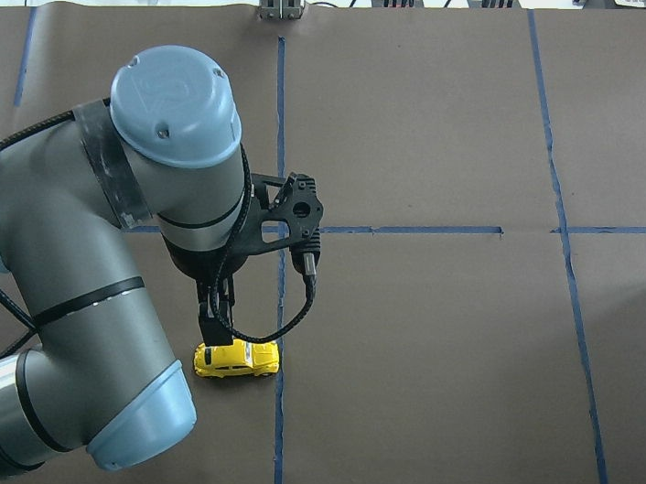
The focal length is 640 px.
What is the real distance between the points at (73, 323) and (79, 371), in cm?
3.0
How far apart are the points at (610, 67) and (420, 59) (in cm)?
29.8
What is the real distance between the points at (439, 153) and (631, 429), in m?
0.456
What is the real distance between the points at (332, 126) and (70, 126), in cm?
62.1
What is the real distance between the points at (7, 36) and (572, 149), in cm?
89.1
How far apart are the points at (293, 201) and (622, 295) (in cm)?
55.4
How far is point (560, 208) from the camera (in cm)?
91.1
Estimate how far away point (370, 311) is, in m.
0.855
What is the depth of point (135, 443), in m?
0.401
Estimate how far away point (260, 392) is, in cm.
81.8
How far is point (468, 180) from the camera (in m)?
0.931
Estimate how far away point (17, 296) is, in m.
0.859
